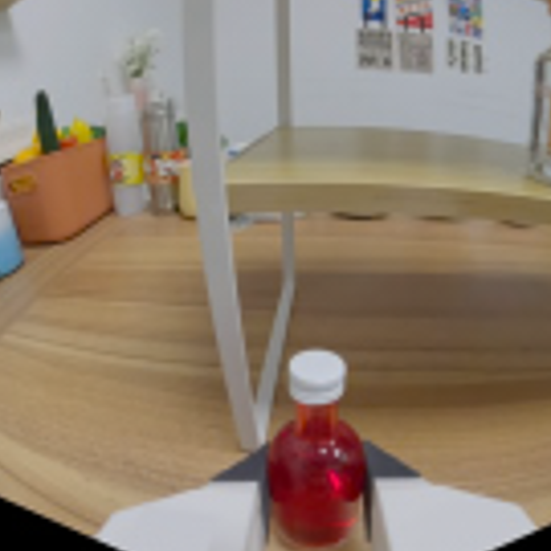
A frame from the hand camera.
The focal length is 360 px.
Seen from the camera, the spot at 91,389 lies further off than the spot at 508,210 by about 5.4 inches.
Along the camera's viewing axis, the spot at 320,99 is 67.0 inches out.
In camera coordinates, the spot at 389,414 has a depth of 8.4 inches.
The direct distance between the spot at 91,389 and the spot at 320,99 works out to 71.4 inches.
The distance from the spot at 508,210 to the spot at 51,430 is 11.8 inches.
